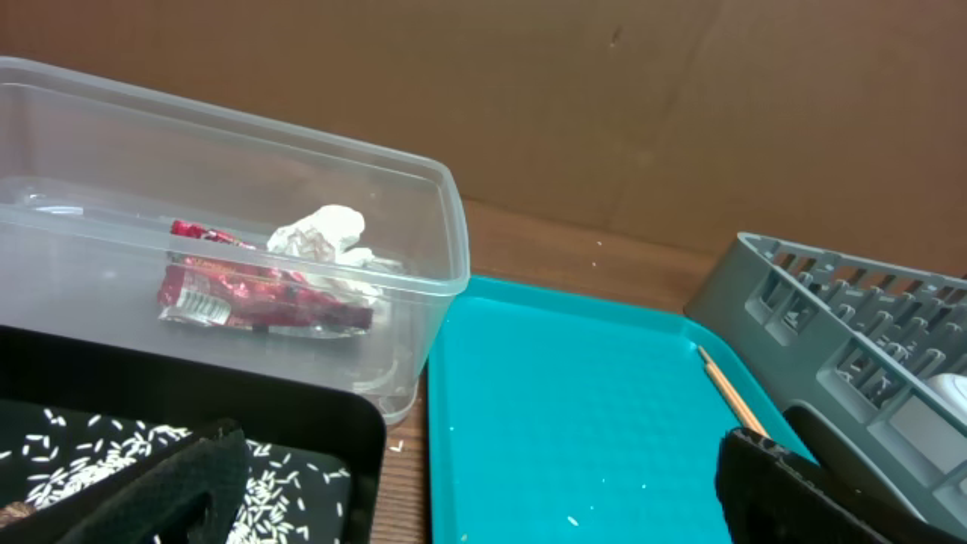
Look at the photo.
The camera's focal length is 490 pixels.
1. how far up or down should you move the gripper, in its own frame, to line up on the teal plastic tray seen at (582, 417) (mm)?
It's 178 millimetres down.
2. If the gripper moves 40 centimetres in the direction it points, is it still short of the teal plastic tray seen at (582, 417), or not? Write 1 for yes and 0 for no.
0
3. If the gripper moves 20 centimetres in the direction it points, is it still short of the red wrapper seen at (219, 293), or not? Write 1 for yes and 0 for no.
0
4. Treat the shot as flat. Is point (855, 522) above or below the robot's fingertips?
Point (855, 522) appears below the robot's fingertips in the shot.
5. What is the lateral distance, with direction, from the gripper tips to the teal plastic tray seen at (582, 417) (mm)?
That's 70 millimetres to the right.
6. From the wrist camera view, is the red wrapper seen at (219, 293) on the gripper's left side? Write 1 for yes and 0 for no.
1
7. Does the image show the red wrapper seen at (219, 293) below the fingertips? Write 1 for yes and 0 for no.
0.
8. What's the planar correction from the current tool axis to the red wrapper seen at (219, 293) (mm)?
You'd move 127 millimetres to the left and 40 millimetres down.
